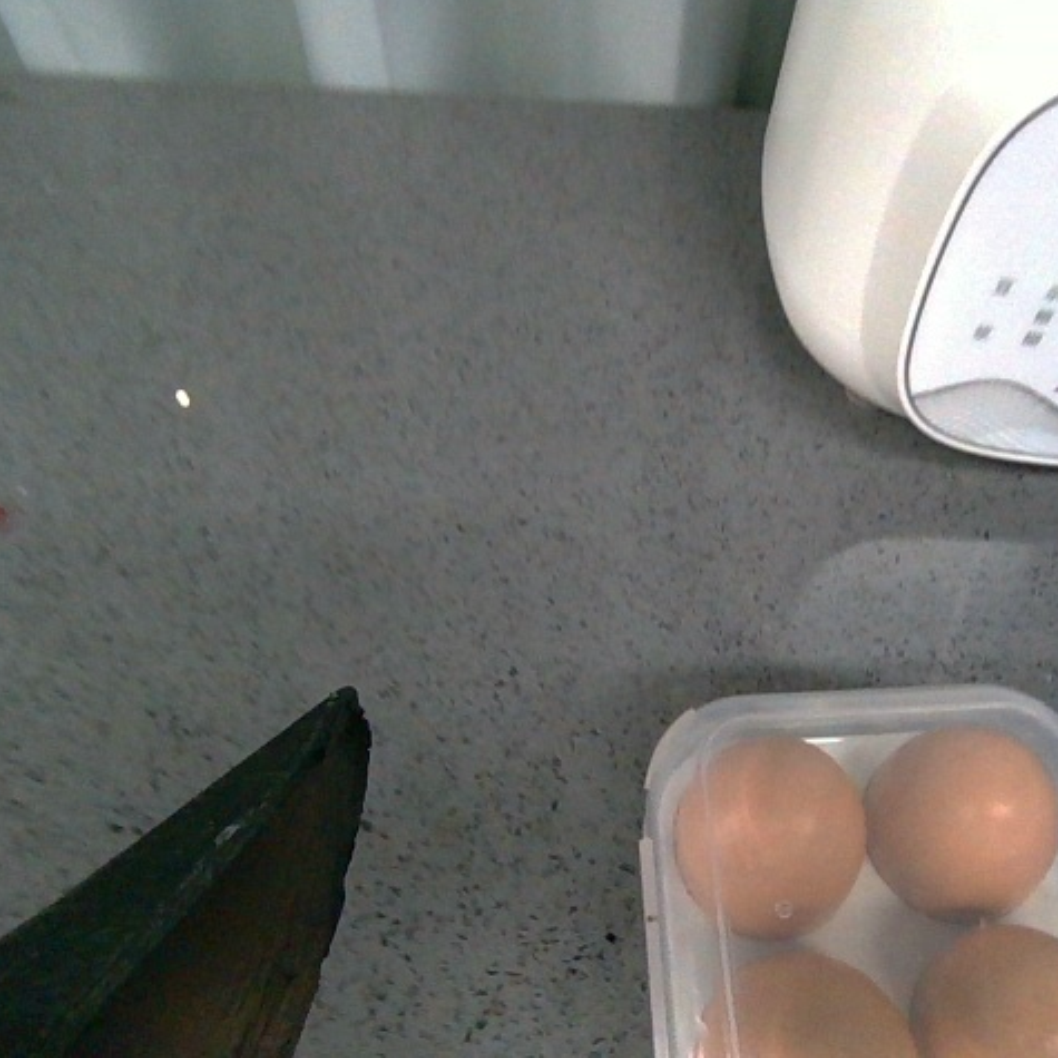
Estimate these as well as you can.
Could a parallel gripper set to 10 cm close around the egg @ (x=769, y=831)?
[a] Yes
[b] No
[a] Yes
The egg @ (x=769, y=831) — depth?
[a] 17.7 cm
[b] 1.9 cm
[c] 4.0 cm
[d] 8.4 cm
[a] 17.7 cm
